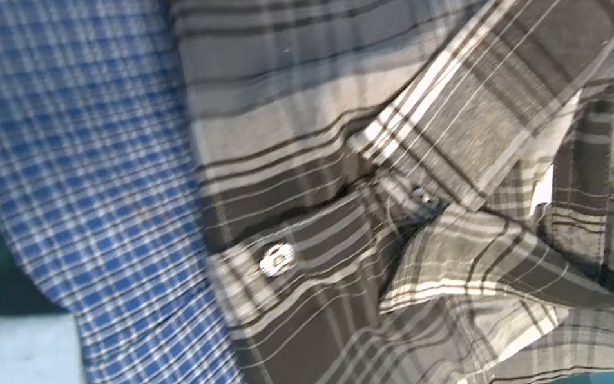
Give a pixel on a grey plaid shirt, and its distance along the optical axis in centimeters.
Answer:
(348, 38), 14.6 centimeters

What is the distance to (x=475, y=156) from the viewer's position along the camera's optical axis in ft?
0.460

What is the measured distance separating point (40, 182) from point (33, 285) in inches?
1.40

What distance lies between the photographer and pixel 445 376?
0.209 m

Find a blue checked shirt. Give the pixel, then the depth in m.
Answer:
[47,59], 0.160 m

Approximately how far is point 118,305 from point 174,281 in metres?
0.018

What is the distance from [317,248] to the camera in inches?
6.17

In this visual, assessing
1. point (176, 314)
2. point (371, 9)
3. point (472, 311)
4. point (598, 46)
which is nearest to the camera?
point (598, 46)

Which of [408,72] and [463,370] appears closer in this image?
[408,72]

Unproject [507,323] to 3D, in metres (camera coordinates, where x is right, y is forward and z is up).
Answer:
(0.096, 0.201, -0.059)

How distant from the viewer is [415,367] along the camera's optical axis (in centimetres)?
20.5

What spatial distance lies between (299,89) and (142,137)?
0.063 metres

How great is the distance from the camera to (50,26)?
0.526ft

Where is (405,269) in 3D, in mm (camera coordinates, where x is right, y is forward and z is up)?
(39, 168, -28)

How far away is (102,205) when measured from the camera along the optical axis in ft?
0.534

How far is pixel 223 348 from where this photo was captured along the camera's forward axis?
18.3 centimetres

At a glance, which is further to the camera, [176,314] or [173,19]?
[176,314]

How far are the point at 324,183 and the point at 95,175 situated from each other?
0.076 m

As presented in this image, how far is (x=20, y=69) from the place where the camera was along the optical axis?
15.7 cm
